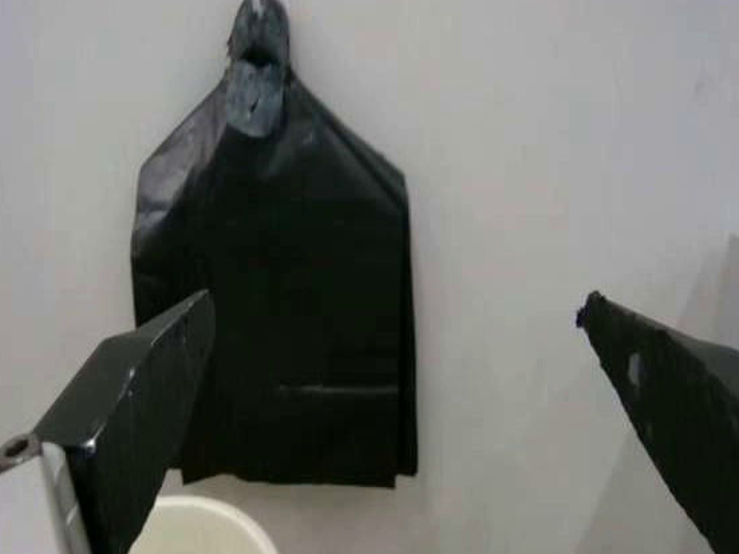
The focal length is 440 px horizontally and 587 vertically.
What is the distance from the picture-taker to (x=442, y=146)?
488mm

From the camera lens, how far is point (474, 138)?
1.591ft

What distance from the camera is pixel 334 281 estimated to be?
482 mm

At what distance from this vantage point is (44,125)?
50.4 centimetres

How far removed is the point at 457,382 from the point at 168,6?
46.6cm

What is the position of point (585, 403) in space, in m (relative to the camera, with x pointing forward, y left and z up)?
(0.538, -0.264, -0.116)

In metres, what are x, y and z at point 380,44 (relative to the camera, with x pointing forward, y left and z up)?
(0.472, -0.011, 0.186)

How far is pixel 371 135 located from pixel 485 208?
0.465 ft

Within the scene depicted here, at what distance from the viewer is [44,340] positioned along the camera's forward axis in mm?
558

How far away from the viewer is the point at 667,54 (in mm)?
459

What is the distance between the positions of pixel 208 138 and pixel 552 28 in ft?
1.20

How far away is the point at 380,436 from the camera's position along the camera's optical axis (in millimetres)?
512

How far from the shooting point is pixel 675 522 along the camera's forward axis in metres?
0.56

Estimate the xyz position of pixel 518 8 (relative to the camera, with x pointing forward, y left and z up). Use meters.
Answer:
(0.458, -0.152, 0.206)

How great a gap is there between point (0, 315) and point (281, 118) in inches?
17.66

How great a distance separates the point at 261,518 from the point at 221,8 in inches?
19.31

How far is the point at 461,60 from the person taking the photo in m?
0.47

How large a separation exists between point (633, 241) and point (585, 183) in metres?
0.07
